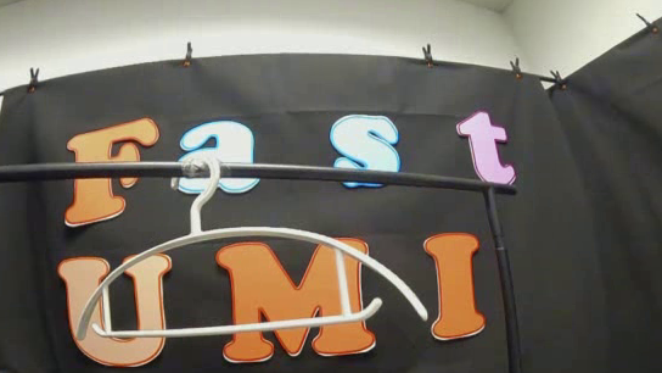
**Question:** Give the range difference of pixel (616,163) relative to the black metal rail seen at (173,170).
**Answer:** approximately 0.741 metres

**Question:** Give the range difference of pixel (65,54) relative to pixel (79,348).
**Answer:** approximately 0.895 metres

**Question:** Give the range difference of pixel (555,85) relative to pixel (381,151).
**Answer:** approximately 0.324 metres

**Question:** What's the range from the camera to pixel (230,120)?
**Answer:** approximately 1.105 metres

**Question:** is pixel (472,235) closer than 0.5 metres to the camera
(Y/N)
**Answer:** N

**Question:** Calculate the distance from the black metal rail seen at (173,170) to pixel (65,54).
**Answer:** approximately 1.979 metres

